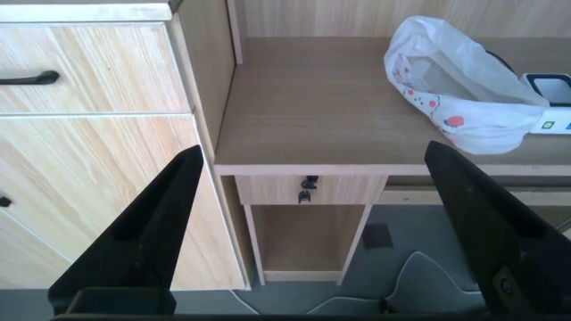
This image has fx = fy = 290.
What is the depth value of the key at pixel 308,185?
Answer:
0.528 meters
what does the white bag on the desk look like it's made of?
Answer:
it looks like thin plastic.
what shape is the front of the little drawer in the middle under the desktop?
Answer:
it's a rectangle that's wider than it is tall.
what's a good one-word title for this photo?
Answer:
furniture
